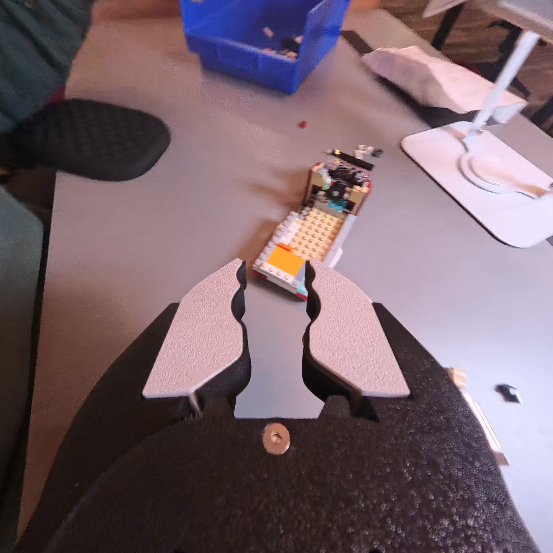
* **distance from camera to the spot at (321, 481):** 44 millimetres
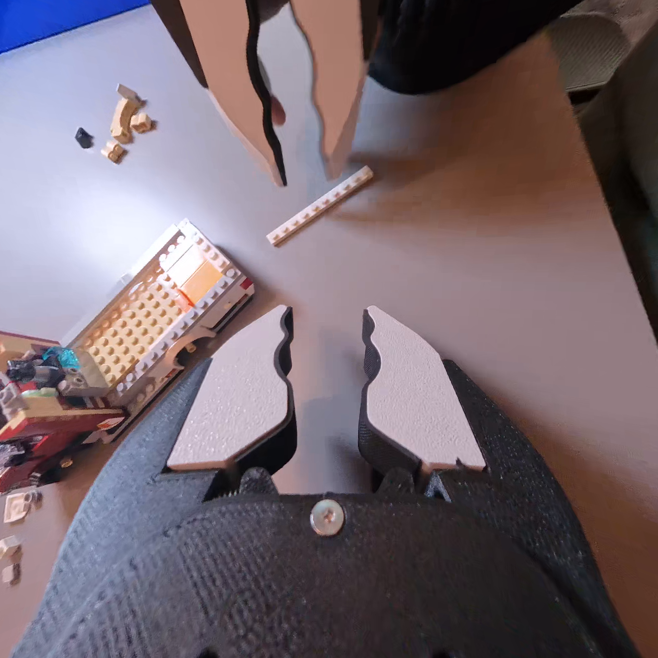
* **distance from camera to the spot at (272, 131):** 151 millimetres
